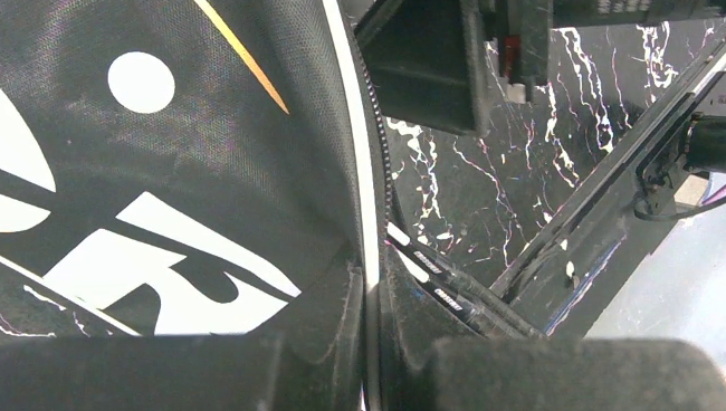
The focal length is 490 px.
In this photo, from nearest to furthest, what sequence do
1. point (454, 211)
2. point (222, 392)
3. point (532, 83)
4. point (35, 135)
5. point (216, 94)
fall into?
1. point (222, 392)
2. point (532, 83)
3. point (35, 135)
4. point (216, 94)
5. point (454, 211)

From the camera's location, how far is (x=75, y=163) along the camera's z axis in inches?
9.30

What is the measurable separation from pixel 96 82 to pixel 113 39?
0.022 meters

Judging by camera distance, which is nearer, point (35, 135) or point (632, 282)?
point (35, 135)

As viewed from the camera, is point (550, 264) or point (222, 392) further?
point (550, 264)

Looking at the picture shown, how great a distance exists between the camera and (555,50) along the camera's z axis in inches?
15.77

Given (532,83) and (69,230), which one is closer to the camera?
(532,83)

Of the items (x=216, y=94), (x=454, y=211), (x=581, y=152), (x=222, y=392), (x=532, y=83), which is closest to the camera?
(x=222, y=392)

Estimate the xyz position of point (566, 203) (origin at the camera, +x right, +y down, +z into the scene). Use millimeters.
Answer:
(194, -2, 454)

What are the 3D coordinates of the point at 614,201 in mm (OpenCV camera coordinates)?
(263, -4, 495)

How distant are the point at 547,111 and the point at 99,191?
13.55 inches

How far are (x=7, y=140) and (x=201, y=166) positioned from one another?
86 millimetres

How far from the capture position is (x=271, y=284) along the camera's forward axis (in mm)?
302

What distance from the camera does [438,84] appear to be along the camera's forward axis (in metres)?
0.189

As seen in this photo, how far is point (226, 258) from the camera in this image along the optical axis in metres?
0.283

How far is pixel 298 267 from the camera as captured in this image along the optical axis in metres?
0.310

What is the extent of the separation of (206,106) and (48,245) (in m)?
0.102

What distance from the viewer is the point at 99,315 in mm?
258

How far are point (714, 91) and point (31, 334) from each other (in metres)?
0.686

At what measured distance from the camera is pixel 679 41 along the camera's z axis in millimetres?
498

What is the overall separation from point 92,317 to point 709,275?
29.07 inches

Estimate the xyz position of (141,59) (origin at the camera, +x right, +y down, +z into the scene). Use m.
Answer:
(-0.110, -0.072, 0.240)

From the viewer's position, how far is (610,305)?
52.9cm
